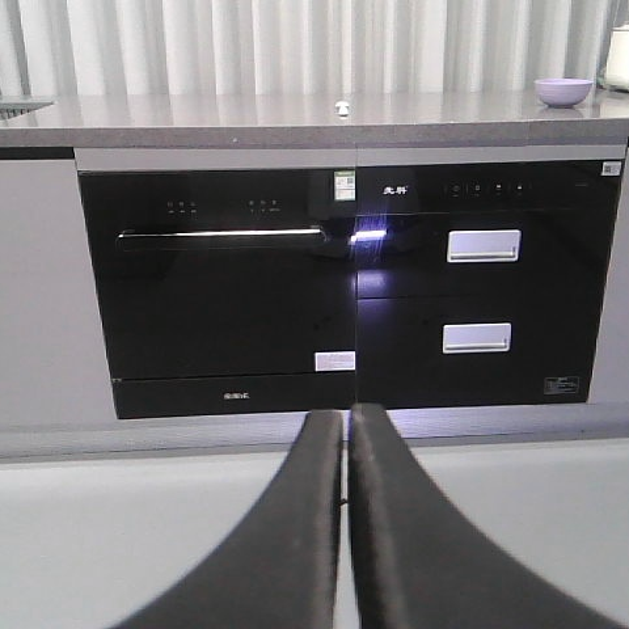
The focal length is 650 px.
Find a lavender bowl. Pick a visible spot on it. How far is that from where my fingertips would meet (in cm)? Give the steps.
Where the fingertips would meet: at (340, 450), depth: about 12.0 cm
Lavender bowl: at (565, 89), depth: about 149.2 cm
Forward = object depth - fingertip depth = 149.2 - 12.0 = 137.2 cm
Right of the fingertips: about 51.6 cm
Down from the fingertips: about -48.3 cm
Straight-line distance = sqrt(forward^2 + right^2 + down^2) = sqrt(137.2^2 + 51.6^2 + (-48.3)^2) = 154.3 cm
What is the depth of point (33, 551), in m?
1.350
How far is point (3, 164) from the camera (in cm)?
133.0
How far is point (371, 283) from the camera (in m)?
1.494
